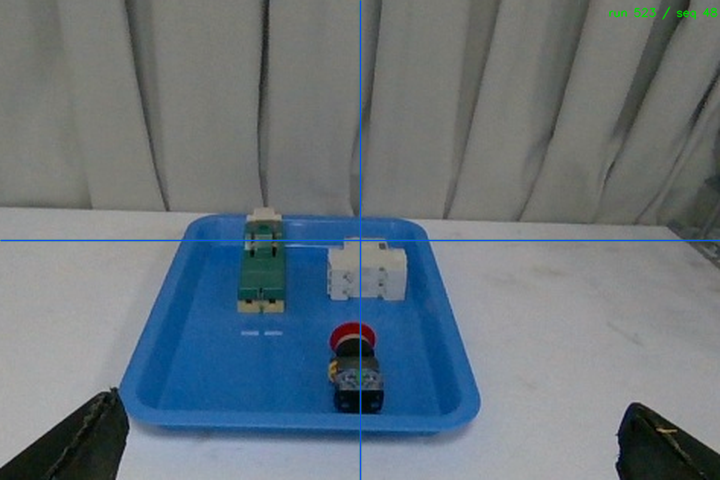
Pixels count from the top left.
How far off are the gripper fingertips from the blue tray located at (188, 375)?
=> My estimate: 424 mm.
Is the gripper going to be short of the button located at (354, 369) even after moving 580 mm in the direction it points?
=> Nope
